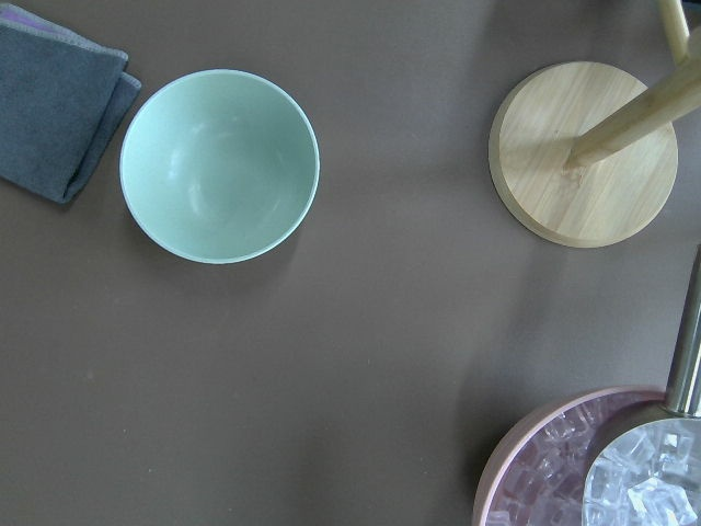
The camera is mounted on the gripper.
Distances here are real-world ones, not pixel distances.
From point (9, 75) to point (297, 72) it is 22.4 cm.
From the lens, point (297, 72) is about 41.0 cm away.
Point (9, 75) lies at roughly 39.3 cm from the camera.
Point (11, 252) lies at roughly 38.9 cm from the camera.
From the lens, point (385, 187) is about 40.3 cm away.
